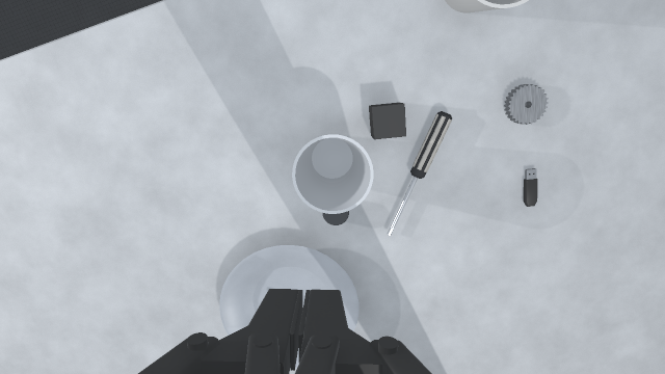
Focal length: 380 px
Query: Lining up with the gear at [532, 106] — what's the left/right and up/down move for the gripper? A rough figure will do.
Result: right by 0.23m, up by 0.05m
Query: The plug at [530, 187]: nearer than 0.6m to the end effector's fingertips?
Result: yes
Query: Is the plate at [282, 274] to the gripper's left or to its right?
Result: left
Query: Tell me which way, left or right, the TCP should go for the cube at [388, 121].
Result: right
Query: my fingertips and the screwdriver at [425, 157]: how far apart? A rough figure will do.
Result: roughly 0.35m
